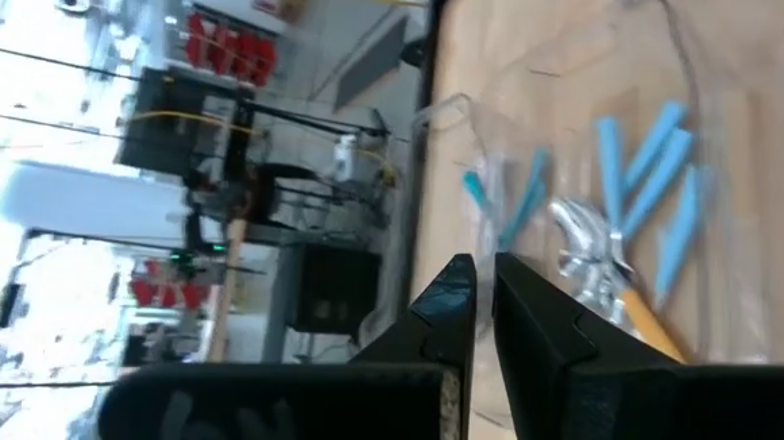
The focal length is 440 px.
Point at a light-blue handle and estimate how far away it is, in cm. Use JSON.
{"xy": [672, 114], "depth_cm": 32.5}
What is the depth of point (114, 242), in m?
3.496
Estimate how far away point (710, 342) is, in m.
0.276
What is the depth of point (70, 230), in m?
3.336
